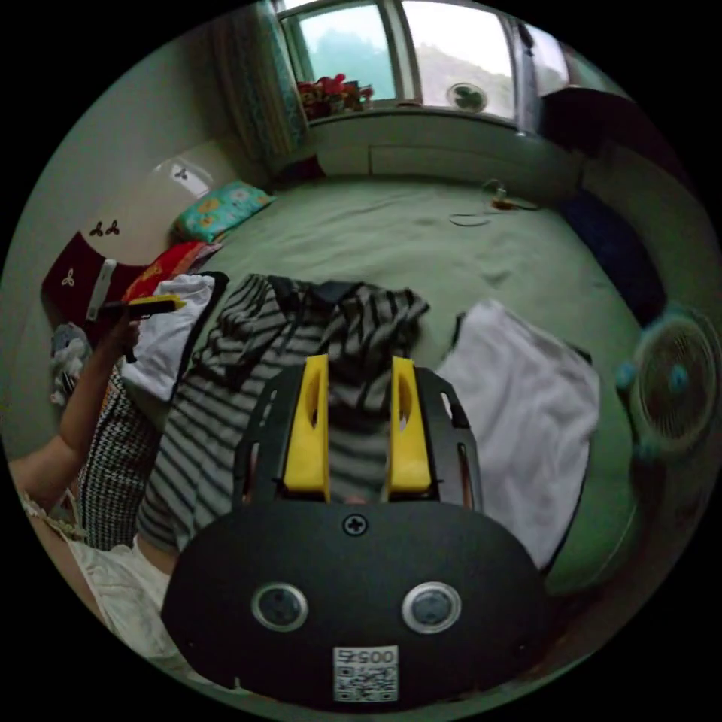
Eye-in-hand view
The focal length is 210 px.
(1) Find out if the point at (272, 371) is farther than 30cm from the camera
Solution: Yes.
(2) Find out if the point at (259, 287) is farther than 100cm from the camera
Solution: No.
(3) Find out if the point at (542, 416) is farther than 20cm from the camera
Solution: Yes.
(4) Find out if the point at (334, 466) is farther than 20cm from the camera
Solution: Yes.
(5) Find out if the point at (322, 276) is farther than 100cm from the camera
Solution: No.
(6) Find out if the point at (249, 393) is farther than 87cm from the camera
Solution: No.
